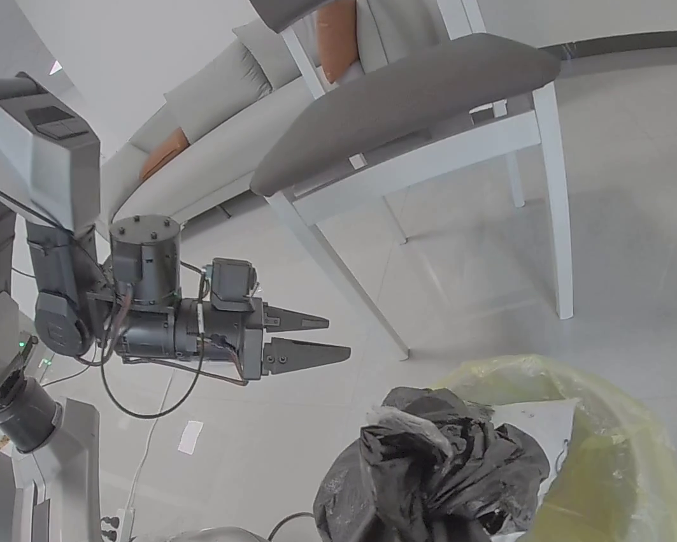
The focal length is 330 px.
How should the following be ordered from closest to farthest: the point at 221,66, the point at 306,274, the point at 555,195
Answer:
the point at 555,195 → the point at 306,274 → the point at 221,66

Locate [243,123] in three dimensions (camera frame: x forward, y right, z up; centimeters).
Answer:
(146.4, -44.1, 66.1)

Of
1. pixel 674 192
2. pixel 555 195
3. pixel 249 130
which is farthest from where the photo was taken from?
pixel 249 130

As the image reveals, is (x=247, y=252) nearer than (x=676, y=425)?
No

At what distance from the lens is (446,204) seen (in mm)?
940

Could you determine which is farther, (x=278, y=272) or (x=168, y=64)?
(x=168, y=64)

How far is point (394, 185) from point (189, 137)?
2066 mm

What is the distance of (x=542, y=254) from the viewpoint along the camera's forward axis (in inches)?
24.78

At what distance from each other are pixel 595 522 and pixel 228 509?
0.716 m

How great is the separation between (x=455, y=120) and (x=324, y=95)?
1.261ft

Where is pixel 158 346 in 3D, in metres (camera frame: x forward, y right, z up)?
(0.261, -0.151, -0.057)

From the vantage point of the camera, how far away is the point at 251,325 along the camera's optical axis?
277mm

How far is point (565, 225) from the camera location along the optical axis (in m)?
0.381

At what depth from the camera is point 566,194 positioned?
35.0 centimetres

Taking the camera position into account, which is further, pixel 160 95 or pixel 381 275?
pixel 160 95

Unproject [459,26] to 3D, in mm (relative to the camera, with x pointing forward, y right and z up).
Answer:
(914, 347, 814)

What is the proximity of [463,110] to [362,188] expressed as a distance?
149 millimetres

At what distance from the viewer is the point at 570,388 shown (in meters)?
0.229

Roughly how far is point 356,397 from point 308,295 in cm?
41.3

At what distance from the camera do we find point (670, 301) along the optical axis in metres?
0.396

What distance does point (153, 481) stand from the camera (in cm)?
81.8

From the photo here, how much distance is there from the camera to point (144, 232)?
240mm

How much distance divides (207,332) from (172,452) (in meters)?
0.836
